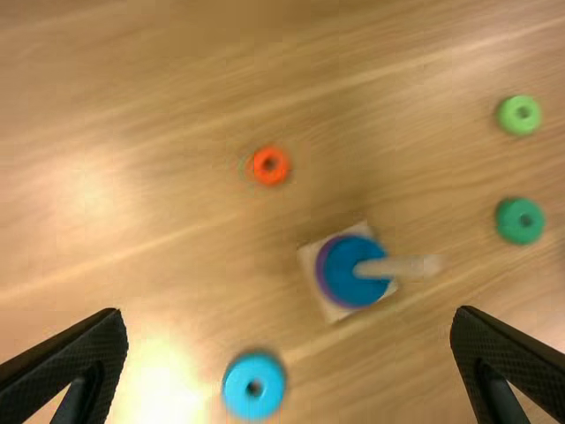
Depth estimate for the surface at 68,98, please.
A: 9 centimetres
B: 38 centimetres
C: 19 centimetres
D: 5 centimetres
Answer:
B
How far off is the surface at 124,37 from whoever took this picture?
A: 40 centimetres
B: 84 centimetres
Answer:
A
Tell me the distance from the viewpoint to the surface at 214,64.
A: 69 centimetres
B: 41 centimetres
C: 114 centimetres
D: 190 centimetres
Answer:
B
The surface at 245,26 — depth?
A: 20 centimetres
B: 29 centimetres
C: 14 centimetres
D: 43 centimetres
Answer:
D
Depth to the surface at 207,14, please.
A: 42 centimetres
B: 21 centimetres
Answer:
A
